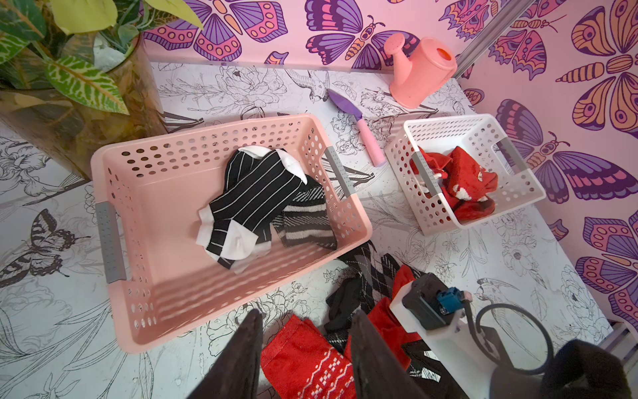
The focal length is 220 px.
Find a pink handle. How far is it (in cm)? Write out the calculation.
Location: (375, 153)
Endpoints: (359, 119), (381, 165)
Apparent size = √((381 − 359)² + (165 − 119)²) = 51 px
Physical size ≈ 10.4 cm
Distance from the camera = focal length × physical size ÷ apparent size = 220 × 10.4 ÷ 51 = 44.9 cm
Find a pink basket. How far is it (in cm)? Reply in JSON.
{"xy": [158, 178], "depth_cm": 32.9}
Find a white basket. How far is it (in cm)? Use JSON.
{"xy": [473, 132], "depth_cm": 56.9}
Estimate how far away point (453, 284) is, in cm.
41.7
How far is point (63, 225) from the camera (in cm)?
28.1
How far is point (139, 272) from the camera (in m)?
0.254
